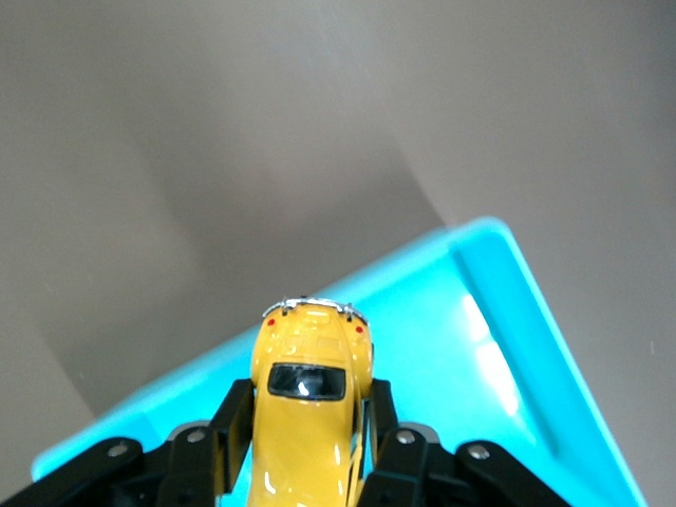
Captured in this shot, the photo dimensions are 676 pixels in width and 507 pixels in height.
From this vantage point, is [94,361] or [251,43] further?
[94,361]

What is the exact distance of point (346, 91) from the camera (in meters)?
0.315

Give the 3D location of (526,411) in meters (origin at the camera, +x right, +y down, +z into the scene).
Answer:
(0.158, 0.133, 0.345)

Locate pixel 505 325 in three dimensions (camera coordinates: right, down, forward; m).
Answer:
(0.131, 0.056, 0.324)

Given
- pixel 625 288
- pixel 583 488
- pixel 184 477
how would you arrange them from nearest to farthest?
pixel 184 477 → pixel 583 488 → pixel 625 288

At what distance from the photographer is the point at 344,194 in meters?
0.323

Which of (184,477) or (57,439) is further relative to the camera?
(57,439)

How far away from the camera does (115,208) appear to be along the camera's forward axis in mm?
323

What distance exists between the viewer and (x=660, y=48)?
1.025 feet

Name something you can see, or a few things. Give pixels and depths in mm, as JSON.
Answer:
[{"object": "yellow beetle car", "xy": [307, 408], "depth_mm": 138}]

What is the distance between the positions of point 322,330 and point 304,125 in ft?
0.693

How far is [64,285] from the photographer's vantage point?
32.9cm

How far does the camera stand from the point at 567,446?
331mm

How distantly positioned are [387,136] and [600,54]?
17.6 centimetres

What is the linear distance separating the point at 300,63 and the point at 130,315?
0.795ft

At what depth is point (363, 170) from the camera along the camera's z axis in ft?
1.055

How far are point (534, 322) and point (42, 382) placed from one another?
1.271 ft

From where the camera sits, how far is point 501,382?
1.120 feet
